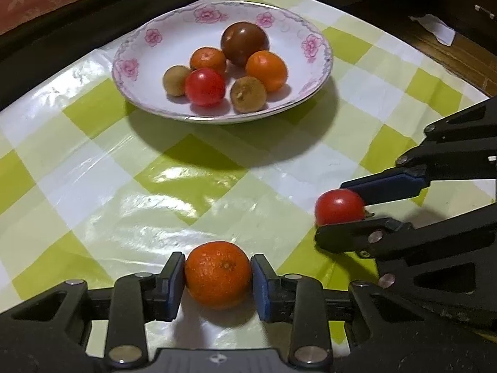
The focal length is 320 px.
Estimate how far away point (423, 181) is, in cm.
13.8
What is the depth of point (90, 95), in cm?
26.4
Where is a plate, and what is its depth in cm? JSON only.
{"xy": [166, 43], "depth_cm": 28.4}
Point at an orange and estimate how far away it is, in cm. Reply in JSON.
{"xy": [218, 272], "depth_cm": 13.7}
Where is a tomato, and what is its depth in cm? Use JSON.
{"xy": [338, 205], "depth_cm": 16.5}
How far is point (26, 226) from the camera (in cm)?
19.1
